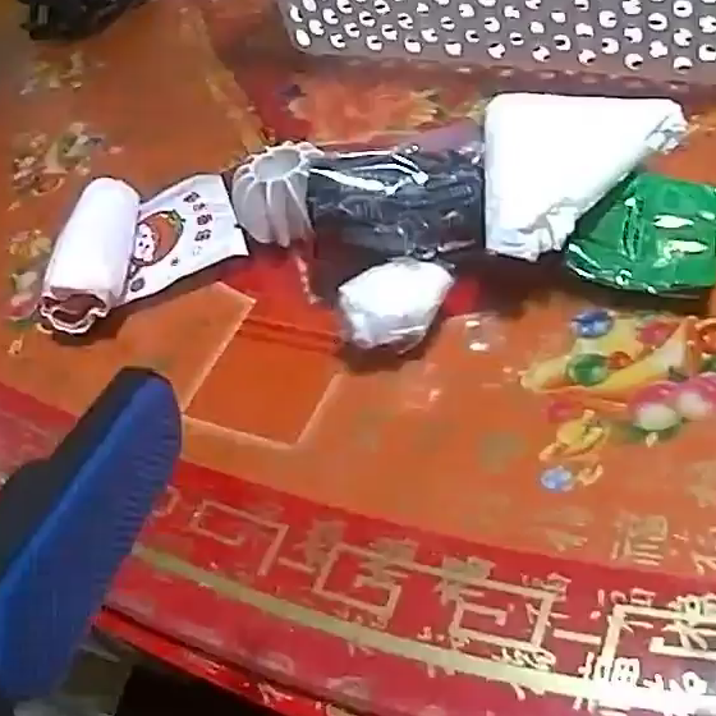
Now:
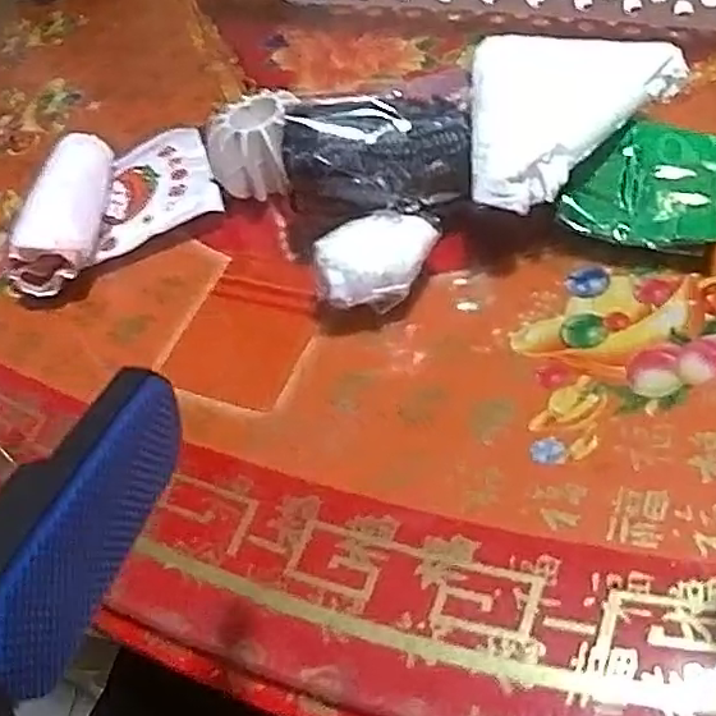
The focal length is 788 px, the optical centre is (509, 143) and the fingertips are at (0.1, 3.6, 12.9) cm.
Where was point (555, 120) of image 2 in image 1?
[562, 173]
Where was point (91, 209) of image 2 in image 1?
[120, 251]
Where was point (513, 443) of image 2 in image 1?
[524, 472]
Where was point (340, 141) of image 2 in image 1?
[362, 192]
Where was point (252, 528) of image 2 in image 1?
[281, 550]
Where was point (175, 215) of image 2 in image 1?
[201, 258]
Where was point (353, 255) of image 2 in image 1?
[374, 299]
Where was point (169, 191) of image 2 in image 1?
[195, 235]
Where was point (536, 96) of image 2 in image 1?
[544, 150]
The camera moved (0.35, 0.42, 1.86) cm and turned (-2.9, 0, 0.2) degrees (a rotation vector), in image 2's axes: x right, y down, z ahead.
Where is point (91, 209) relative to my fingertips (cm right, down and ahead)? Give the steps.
Match in image 1: (120, 251)
Lens distortion: too large to triangulate
Estimated depth ≈ 26.6 cm
Right of the camera ≈ -15.8 cm
Down from the camera ≈ 2.5 cm
Offset = (right, down, depth) − fingertips = (-15.8, 2.5, 26.6) − (0.1, 3.6, 12.9) = (-15.9, -1.1, 13.7) cm
Between the fingers? no
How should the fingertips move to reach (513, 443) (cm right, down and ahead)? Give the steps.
Match in image 1: (524, 472)
Lens distortion: too large to triangulate
Estimated depth ≈ 20.1 cm
Right of the camera ≈ 0.1 cm
Down from the camera ≈ 8.0 cm
Offset = (right, down, depth) − fingertips = (0.1, 8.0, 20.1) − (0.1, 3.6, 12.9) = (0.0, 4.4, 7.2) cm
Between the fingers? no
